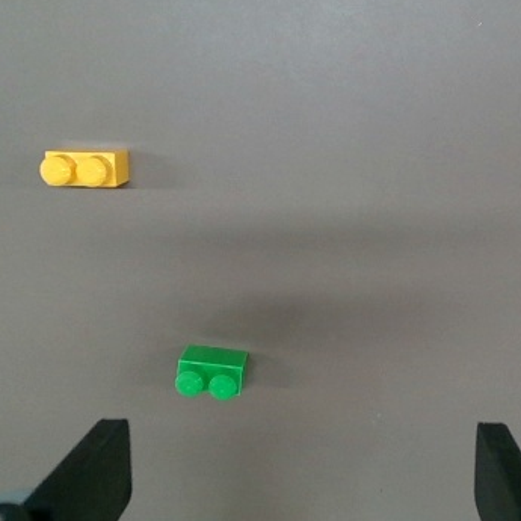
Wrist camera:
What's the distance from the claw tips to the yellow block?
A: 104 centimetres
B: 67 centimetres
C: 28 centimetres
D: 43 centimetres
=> D
